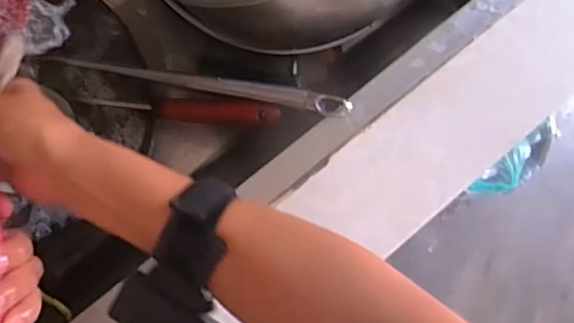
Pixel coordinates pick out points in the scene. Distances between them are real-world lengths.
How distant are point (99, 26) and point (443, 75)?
0.326 m

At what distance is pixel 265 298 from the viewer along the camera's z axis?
0.316m

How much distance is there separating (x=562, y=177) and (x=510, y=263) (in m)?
0.222

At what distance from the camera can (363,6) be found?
43.9 cm

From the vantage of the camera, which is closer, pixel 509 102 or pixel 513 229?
pixel 509 102

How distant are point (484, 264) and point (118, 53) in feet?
3.383

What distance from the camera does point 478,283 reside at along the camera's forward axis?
4.406ft

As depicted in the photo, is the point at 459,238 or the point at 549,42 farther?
the point at 459,238

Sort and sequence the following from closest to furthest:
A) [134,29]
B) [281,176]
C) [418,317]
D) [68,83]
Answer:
[418,317]
[281,176]
[68,83]
[134,29]

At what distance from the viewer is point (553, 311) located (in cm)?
143.2

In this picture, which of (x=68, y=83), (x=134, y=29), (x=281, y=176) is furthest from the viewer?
(x=134, y=29)

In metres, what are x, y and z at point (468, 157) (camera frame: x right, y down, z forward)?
(0.138, -0.006, 0.483)

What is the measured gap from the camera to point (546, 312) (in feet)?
4.665

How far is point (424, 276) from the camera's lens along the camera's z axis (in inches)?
52.18

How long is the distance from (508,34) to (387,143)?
13.2cm

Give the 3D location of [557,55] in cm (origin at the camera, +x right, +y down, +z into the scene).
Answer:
(21.4, -8.8, 49.9)

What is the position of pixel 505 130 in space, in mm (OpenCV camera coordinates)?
(168, -27, 489)

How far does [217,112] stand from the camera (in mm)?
532

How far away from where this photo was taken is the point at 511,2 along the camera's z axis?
19.32 inches

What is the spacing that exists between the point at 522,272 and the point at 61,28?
47.73 inches

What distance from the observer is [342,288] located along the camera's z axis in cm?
29.8

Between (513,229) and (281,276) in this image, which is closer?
(281,276)

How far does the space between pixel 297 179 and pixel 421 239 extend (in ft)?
2.995
